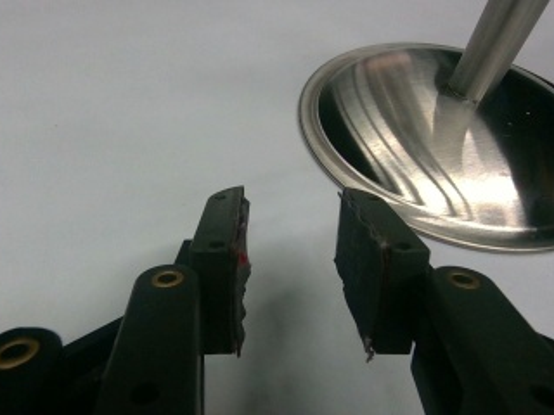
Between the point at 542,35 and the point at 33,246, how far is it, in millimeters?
I'd say 315 millimeters.
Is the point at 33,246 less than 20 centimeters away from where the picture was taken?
Yes
